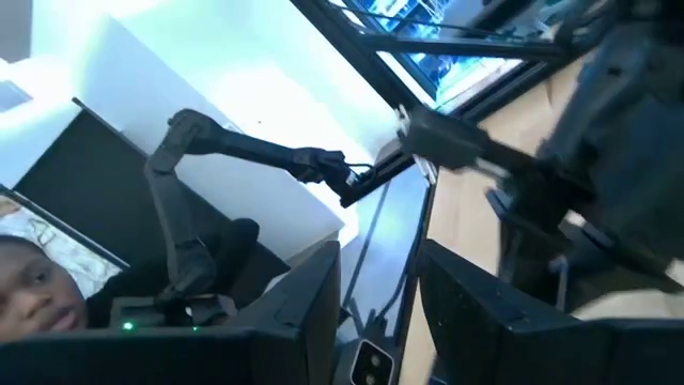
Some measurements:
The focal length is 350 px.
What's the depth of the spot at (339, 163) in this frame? 76.2 centimetres.
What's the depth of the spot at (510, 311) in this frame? 6.2 centimetres.
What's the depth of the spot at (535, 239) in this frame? 16.7 centimetres.
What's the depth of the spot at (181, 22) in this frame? 284.9 centimetres.
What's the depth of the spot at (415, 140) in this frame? 16.3 centimetres.
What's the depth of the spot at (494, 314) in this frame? 6.1 centimetres.
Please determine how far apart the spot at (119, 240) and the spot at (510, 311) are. 229.0 centimetres.
